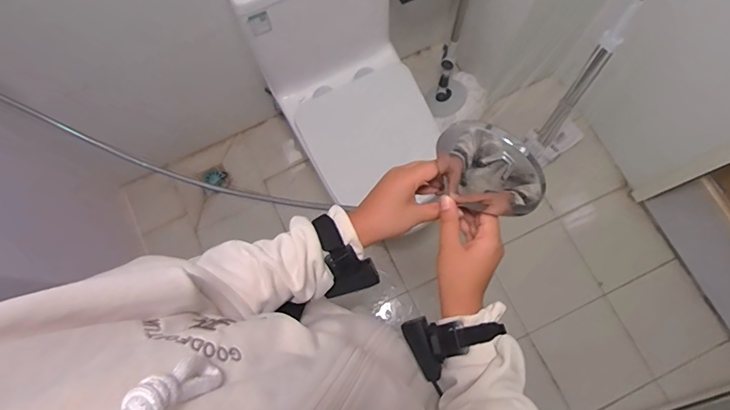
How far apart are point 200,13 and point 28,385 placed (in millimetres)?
1139

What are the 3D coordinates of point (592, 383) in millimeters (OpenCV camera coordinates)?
(756, 592, 1466)

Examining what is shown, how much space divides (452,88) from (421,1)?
313 mm

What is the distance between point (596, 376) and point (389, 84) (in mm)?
1173

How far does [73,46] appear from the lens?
1.004 meters

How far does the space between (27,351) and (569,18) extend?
1554mm

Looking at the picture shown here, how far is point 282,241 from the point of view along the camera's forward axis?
49.6 cm

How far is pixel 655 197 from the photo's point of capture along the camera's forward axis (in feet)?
4.911

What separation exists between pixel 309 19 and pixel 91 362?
38.50 inches

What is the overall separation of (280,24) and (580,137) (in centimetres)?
122.7

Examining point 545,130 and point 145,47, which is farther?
point 545,130

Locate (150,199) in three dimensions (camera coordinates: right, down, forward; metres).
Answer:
(-0.761, -0.020, 1.568)

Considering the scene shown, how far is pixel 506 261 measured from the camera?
1587 mm

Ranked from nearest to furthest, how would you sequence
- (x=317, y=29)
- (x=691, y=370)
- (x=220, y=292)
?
(x=220, y=292), (x=317, y=29), (x=691, y=370)

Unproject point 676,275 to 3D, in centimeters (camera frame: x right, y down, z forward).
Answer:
(110.2, 24.8, 156.2)

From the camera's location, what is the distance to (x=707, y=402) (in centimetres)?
141.8

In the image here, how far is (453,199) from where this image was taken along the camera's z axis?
51.6 centimetres

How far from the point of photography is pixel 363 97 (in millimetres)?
1228

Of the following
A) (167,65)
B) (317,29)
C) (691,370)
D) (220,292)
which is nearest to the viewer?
(220,292)

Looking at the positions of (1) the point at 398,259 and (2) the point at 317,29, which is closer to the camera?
(2) the point at 317,29

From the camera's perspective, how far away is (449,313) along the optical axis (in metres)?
0.492

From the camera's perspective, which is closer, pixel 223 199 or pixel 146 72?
pixel 146 72

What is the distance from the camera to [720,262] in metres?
1.566
